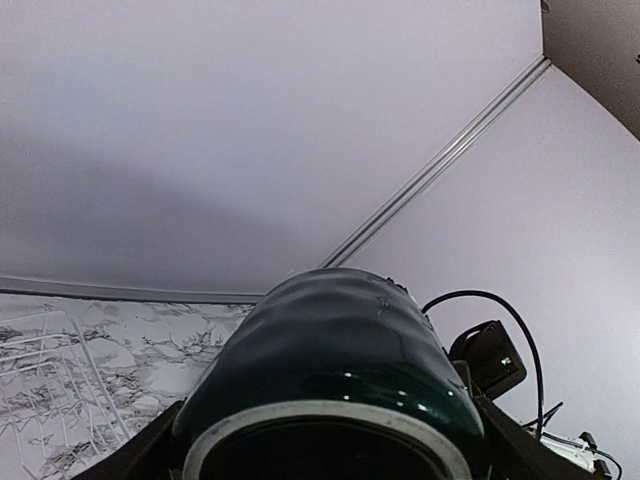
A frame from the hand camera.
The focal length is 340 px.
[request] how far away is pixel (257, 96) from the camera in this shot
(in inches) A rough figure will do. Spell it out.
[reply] Sixteen inches.
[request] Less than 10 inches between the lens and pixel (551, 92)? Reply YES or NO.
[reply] NO.
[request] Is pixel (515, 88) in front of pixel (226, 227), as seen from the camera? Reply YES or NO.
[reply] NO.
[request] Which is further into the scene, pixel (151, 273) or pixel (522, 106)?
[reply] Pixel (522, 106).
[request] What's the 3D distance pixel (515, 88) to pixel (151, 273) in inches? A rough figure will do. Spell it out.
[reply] Thirty-five inches.
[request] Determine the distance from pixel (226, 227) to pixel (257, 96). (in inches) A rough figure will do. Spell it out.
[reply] Ten inches.
